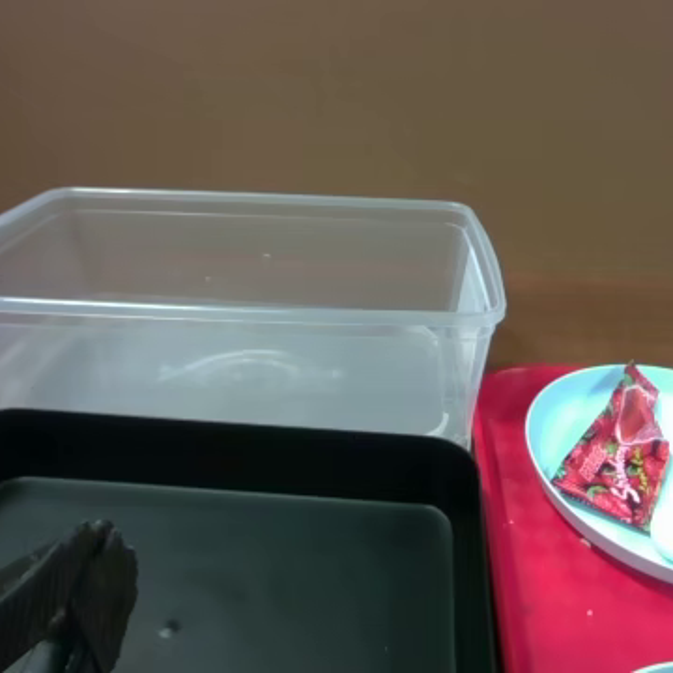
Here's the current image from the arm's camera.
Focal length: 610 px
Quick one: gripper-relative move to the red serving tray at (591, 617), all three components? right: 7.7 cm, down: 16.4 cm, forward: 12.1 cm
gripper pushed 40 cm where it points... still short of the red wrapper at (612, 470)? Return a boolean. false
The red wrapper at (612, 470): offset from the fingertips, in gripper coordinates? right: 10.8 cm, down: 14.8 cm, forward: 20.8 cm
